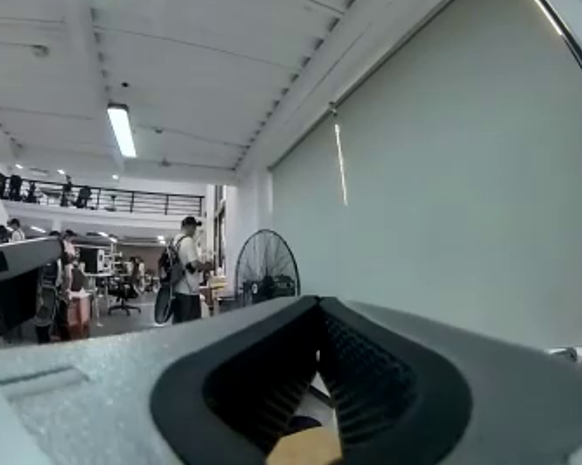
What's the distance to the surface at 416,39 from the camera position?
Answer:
4.0 ft.
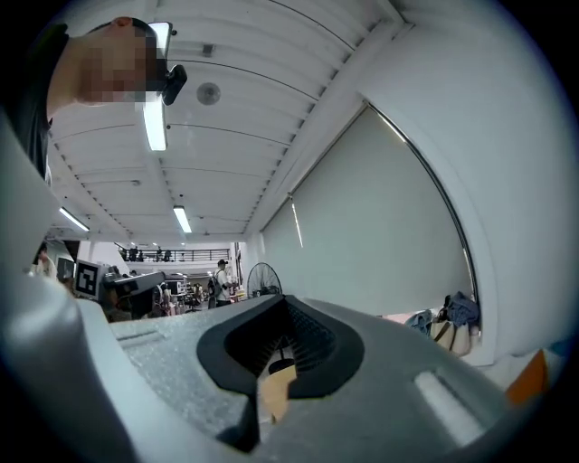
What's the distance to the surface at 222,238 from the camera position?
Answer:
12.6 ft.
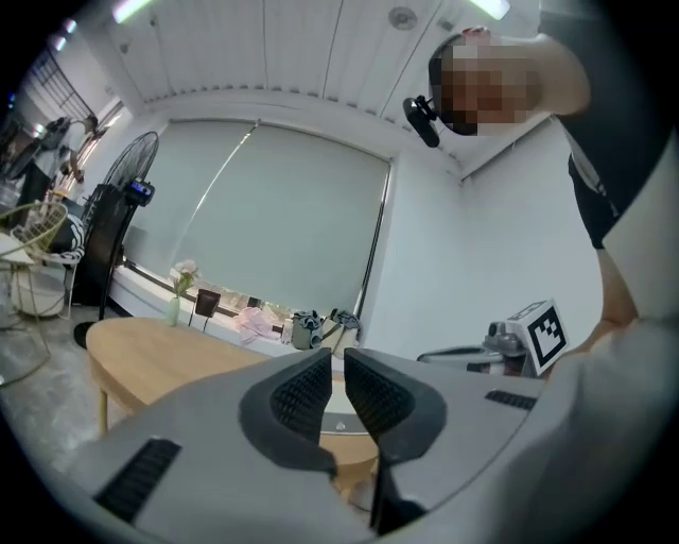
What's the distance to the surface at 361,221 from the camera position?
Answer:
4.8 ft.
